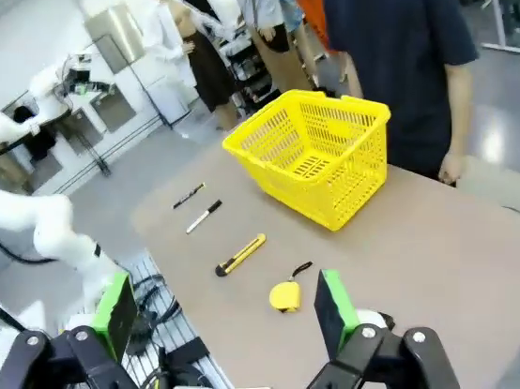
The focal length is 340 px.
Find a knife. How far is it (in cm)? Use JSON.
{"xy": [240, 255], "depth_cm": 78.2}
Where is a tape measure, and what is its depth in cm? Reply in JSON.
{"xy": [285, 295], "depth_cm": 61.6}
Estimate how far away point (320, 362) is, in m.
0.495
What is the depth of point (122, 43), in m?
3.925
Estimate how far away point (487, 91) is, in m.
1.985
